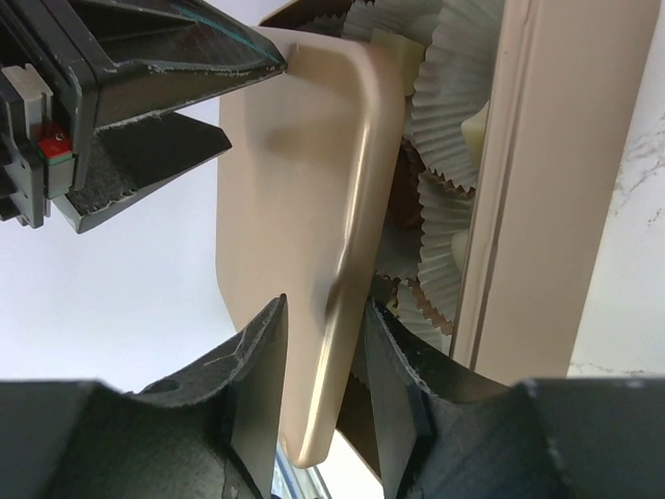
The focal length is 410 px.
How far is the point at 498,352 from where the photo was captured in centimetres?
12.0

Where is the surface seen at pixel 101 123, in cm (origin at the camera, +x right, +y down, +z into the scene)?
(-6.2, -3.4, 10.8)

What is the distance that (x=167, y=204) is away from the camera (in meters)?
0.382

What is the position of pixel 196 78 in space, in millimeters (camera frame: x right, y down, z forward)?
(-41, -52, 123)

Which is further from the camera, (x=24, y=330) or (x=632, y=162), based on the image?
(x=24, y=330)

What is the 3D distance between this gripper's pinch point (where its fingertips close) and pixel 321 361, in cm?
2.1

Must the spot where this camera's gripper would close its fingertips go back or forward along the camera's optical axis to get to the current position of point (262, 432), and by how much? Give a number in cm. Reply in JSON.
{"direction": "back", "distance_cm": 5.8}

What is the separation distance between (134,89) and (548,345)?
146mm

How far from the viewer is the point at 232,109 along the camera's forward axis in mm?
249

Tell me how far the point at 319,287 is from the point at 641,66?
122 mm

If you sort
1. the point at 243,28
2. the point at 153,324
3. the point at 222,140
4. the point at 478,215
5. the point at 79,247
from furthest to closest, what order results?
the point at 153,324, the point at 79,247, the point at 222,140, the point at 243,28, the point at 478,215

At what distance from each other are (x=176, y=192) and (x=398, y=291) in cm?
27.6

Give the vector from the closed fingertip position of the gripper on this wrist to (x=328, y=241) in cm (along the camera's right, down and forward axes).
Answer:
(0.1, -2.4, -0.5)

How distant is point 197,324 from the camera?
1.537 ft

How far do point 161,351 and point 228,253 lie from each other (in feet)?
0.802

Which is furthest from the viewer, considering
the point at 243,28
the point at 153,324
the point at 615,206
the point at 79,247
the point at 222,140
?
the point at 153,324

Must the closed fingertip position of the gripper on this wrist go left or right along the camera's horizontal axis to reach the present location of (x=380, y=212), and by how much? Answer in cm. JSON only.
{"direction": "right", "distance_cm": 1.8}

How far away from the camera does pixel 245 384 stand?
0.246ft

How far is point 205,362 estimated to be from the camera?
8.8 centimetres

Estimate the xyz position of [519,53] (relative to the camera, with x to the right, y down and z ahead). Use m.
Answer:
(0.044, -0.046, 0.095)

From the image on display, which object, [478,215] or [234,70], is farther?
[234,70]

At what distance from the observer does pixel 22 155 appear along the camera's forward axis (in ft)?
0.353

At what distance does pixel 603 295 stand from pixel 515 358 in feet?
0.124

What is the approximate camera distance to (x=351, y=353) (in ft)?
0.497

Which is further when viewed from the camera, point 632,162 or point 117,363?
point 117,363

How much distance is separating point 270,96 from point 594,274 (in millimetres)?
151

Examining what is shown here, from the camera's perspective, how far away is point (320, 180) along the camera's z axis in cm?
14.9
